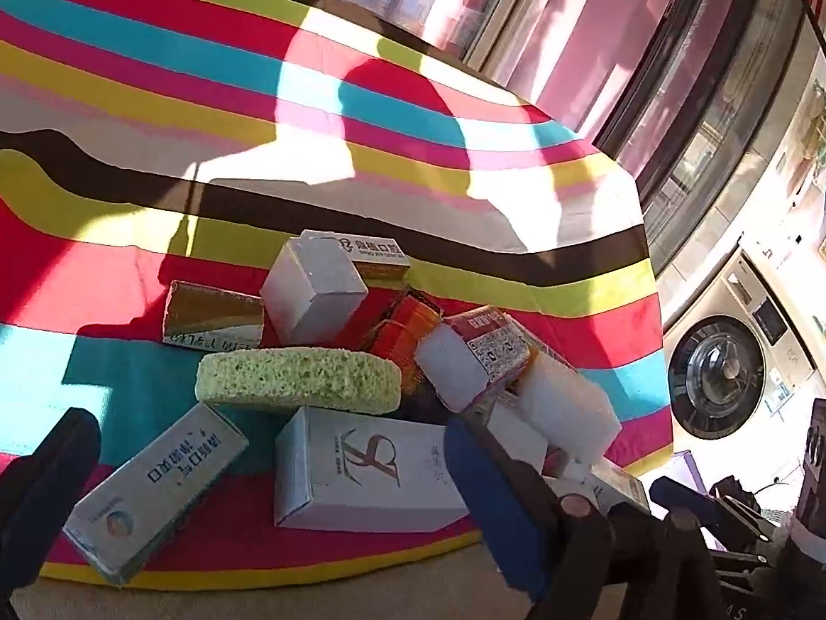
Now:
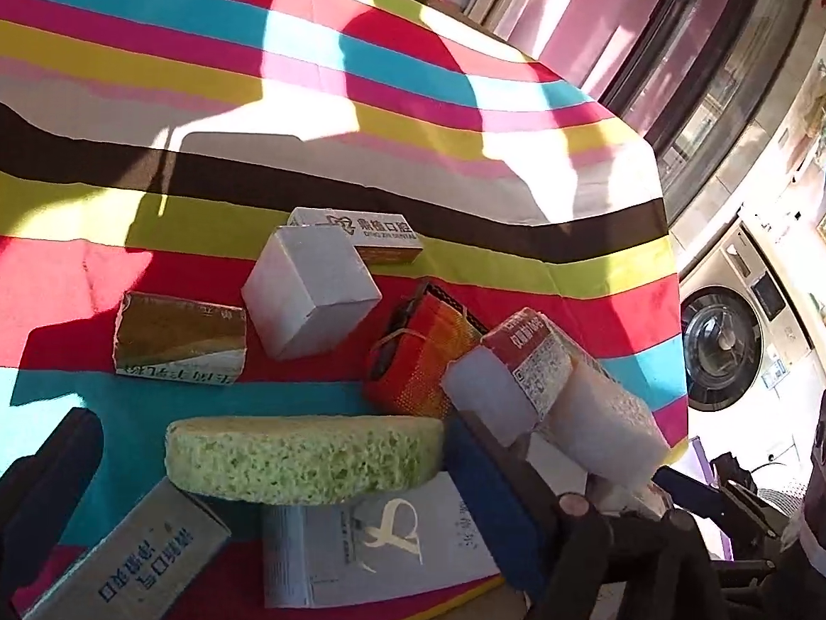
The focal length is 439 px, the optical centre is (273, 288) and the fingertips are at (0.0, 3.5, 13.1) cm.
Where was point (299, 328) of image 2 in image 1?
[303, 313]
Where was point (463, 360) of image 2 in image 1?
[429, 336]
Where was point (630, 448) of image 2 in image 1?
[584, 422]
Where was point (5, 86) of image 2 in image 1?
[62, 119]
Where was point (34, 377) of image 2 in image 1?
[95, 344]
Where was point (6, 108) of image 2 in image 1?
[65, 138]
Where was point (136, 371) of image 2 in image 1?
[179, 340]
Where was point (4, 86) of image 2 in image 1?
[62, 119]
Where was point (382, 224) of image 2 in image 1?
[375, 245]
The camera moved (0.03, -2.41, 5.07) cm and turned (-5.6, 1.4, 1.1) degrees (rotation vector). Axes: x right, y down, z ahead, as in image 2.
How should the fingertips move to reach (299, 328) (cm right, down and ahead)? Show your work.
Same point in image 1: (303, 313)
Lens distortion: small
Without the rotation = (303, 313) rotated by (5.6, -1.4, -1.1) degrees = (292, 270)
Shift in y = 270 − 328 = -58 px
Pixels from centre = 270 − 288 = -18 px
Depth = (focal length × move down − pixels from centre × move ahead) / shift = (439 × (-2.41) − (-18) × 5.07) / (-58) = (-1057.99 − (-91.26)) / (-58) = -966.73 / (-58) = 16.7 cm
Right of the camera = (x − centre x) × depth / focal length = (299 − 273) × 16.7 / 439 = 1.0 cm
Down from the camera = (y − centre y) × depth / focal length = (328 − 288) × 16.7 / 439 = 1.5 cm
Offset = (right, down, depth) − fingertips = (1.0, 1.5, 16.7) − (0.0, 3.5, 13.1) = (1.0, -2.0, 3.6) cm
Would the fingertips close on that exact spot? no
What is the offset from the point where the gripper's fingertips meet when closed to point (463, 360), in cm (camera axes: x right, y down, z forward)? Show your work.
Same point in image 1: (429, 336)
Lens distortion: small
Without the rotation = (429, 336) rotated by (5.6, -1.4, -1.1) degrees = (417, 290)
Shift in y = 290 − 360 = -70 px
Pixels from centre = 290 − 288 = 2 px
Depth = (focal length × move down − pixels from centre × move ahead) / shift = (439 × (-2.41) − 2 × 5.07) / (-70) = (-1057.99 − 10.14) / (-70) = -1068.13 / (-70) = 15.3 cm
Right of the camera ≈ 7.2 cm
Down from the camera ≈ 2.7 cm
Offset = (right, down, depth) − fingertips = (7.2, 2.7, 15.3) − (0.0, 3.5, 13.1) = (7.2, -0.8, 2.2) cm
Would the fingertips close on that exact spot? no
